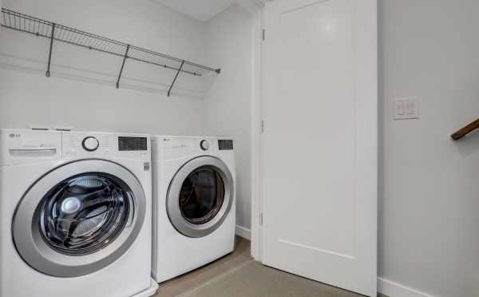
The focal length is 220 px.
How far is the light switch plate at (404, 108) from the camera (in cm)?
123.4
